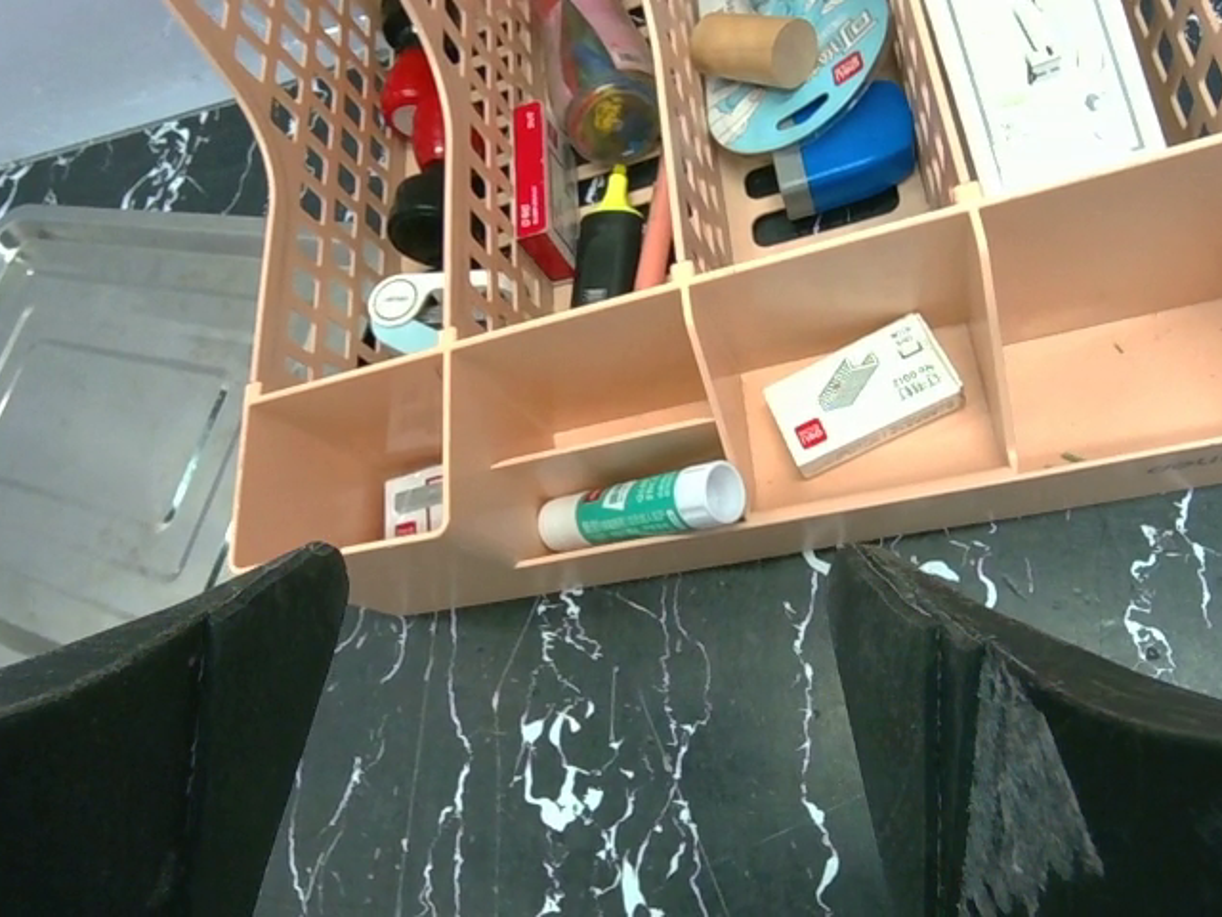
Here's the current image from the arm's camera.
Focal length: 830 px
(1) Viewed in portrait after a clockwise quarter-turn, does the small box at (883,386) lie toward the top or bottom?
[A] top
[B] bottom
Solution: [B] bottom
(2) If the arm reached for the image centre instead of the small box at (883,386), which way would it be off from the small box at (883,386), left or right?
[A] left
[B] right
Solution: [A] left
